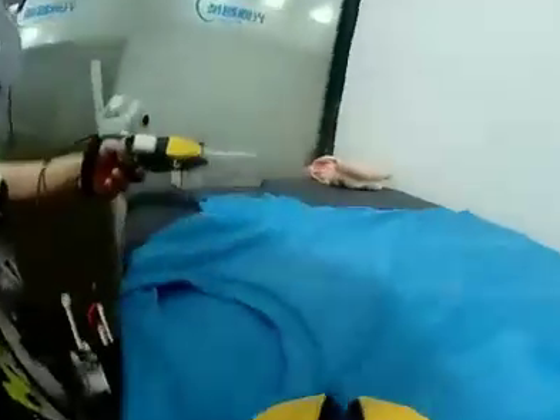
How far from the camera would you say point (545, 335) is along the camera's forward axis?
0.144 meters

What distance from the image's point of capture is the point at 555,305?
0.187 metres

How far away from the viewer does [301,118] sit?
3.597 feet

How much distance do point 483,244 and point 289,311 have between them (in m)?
0.347

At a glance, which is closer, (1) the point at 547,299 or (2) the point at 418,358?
(2) the point at 418,358

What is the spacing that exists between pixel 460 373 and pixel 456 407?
2.7 cm

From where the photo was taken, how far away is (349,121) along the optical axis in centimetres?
103.9

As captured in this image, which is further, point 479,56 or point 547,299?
point 479,56

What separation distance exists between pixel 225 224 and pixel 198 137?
73.6 centimetres

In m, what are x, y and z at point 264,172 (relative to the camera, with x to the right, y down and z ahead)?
(-0.060, -0.137, 1.108)

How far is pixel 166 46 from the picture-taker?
81.6 centimetres

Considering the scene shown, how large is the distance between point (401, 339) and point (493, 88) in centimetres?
68.6

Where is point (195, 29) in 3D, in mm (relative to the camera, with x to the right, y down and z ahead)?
(-303, -593, 833)

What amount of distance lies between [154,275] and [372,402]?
0.172 m

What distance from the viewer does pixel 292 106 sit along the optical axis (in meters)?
1.067

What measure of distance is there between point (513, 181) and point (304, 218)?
50.1cm

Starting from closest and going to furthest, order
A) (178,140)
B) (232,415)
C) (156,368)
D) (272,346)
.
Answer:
(232,415) → (156,368) → (272,346) → (178,140)

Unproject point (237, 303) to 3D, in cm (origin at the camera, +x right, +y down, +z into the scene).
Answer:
(-3.0, 6.0, 19.0)

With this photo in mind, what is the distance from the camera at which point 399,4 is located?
0.794 metres

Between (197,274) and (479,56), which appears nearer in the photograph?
(197,274)

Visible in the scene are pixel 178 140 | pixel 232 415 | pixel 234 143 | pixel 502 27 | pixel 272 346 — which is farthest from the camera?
pixel 234 143

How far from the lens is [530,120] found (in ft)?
1.531

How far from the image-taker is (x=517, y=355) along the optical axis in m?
0.129
